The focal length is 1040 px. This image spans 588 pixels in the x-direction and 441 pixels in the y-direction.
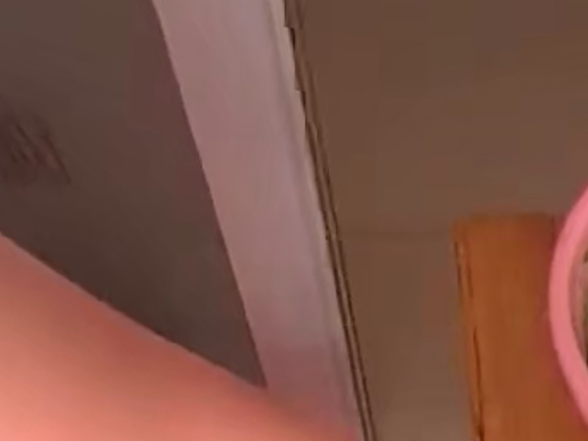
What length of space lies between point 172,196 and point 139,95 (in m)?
0.09

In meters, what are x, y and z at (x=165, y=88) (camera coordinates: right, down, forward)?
(-0.080, -0.084, 0.701)

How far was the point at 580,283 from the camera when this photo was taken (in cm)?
48.6

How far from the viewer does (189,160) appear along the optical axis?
0.74 m

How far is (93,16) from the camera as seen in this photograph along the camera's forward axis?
0.67 meters

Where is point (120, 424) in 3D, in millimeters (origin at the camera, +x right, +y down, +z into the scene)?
(-38, 47, 245)

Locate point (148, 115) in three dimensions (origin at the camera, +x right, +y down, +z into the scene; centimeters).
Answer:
(-9.2, -6.8, 71.4)

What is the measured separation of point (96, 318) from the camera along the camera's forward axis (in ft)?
0.86

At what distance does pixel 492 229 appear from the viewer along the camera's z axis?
0.63 meters

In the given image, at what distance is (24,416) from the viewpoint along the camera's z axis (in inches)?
8.92

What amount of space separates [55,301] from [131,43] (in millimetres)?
451

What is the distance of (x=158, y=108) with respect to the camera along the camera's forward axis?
711mm

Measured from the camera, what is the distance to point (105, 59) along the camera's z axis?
0.69 m

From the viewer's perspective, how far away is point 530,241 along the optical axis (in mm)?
618
